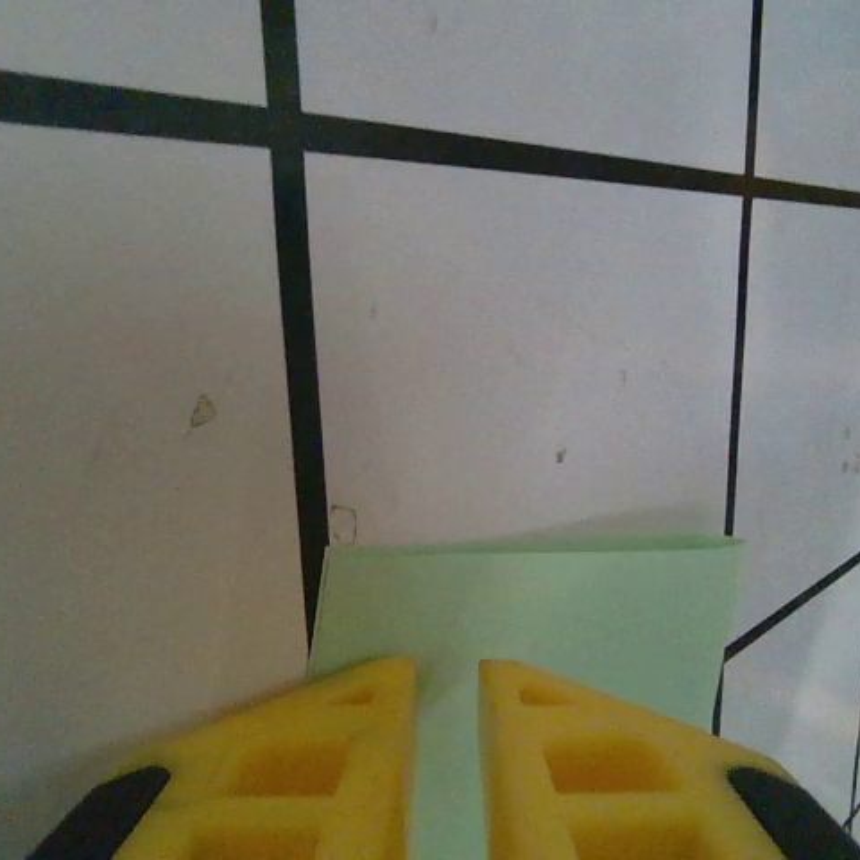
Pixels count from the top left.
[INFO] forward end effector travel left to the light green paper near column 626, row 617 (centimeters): 3.1
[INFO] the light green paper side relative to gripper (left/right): right
